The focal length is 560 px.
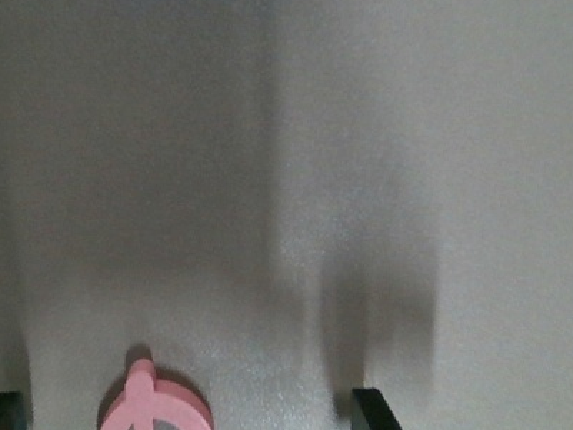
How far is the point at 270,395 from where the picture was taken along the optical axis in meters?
0.155

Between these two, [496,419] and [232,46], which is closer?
[232,46]

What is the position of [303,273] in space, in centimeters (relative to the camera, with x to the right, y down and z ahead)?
(0.4, 1.6, 15.1)

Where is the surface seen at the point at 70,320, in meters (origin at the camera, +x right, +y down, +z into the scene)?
(-0.059, 0.029, 0.146)

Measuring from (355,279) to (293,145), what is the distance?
40 mm

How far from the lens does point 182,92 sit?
0.464 ft

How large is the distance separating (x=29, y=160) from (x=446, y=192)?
11.1cm

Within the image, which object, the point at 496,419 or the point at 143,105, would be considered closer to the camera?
the point at 143,105

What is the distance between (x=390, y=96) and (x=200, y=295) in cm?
7.3

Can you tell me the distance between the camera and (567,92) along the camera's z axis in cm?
15.3

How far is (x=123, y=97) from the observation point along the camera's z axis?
14.0cm

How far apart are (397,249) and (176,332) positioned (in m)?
0.064

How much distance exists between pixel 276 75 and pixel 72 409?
10.7 cm

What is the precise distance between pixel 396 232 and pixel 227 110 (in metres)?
0.056

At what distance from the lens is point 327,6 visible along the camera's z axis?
143 mm

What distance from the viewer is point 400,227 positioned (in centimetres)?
15.3

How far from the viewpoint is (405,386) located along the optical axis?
0.159m

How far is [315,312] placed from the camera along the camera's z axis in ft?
0.503

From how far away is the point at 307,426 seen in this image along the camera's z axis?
15.8 cm

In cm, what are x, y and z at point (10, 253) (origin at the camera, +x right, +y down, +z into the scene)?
(-7.4, 1.0, 14.2)
